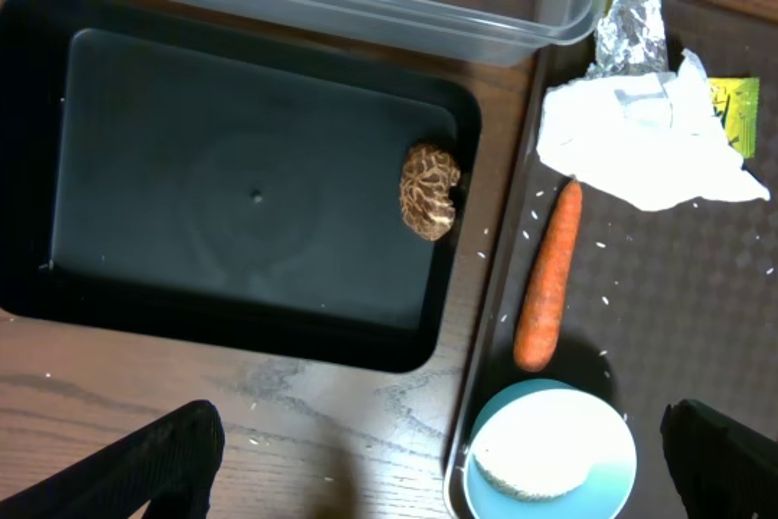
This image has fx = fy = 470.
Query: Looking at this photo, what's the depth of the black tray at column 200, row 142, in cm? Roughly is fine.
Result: 30 centimeters
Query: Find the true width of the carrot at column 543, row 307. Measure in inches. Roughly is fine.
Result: 1 inch
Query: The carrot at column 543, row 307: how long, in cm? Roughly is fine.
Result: 14 centimeters
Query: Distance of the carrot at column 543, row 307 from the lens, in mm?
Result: 318 millimeters
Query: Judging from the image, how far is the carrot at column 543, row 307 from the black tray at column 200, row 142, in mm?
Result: 252 millimeters
